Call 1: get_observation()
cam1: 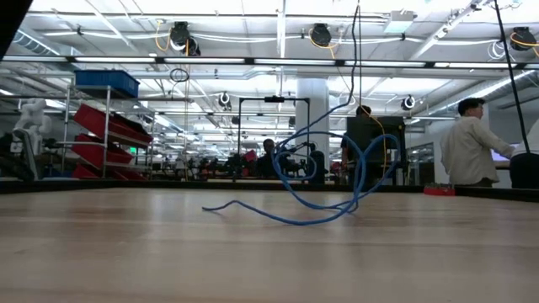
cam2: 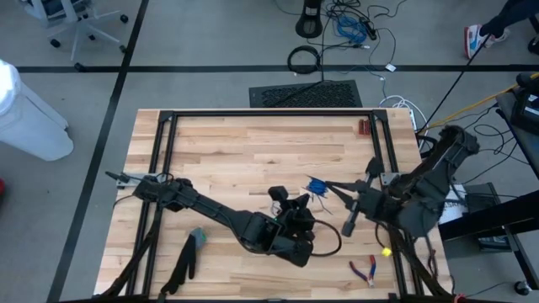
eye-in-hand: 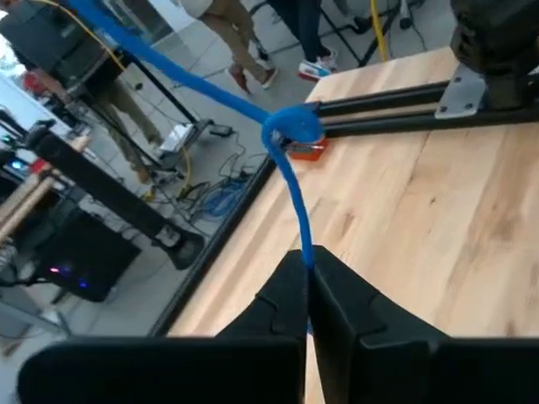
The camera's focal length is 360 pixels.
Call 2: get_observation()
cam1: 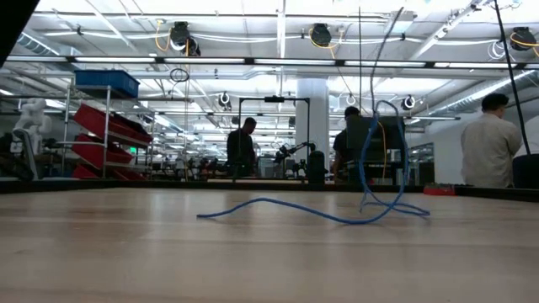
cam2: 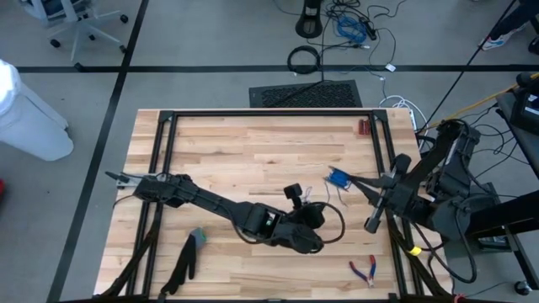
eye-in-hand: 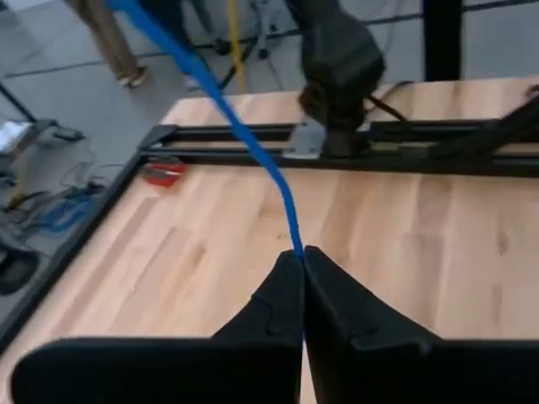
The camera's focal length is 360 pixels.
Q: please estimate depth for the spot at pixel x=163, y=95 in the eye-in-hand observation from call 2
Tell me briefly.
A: Estimated at 2.62 metres.
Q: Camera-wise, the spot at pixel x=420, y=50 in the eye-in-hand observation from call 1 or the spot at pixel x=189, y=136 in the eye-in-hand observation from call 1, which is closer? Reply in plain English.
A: Going with the spot at pixel x=420, y=50 in the eye-in-hand observation from call 1.
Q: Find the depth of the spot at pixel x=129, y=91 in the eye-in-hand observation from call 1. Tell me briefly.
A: Estimated at 2.84 metres.
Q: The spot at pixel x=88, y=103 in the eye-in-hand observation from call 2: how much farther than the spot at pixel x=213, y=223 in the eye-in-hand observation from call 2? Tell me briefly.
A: Estimated 2.47 metres.
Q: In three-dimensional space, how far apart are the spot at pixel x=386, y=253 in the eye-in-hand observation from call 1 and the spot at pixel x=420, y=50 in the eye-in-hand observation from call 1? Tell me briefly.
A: Estimated: 1.98 metres.
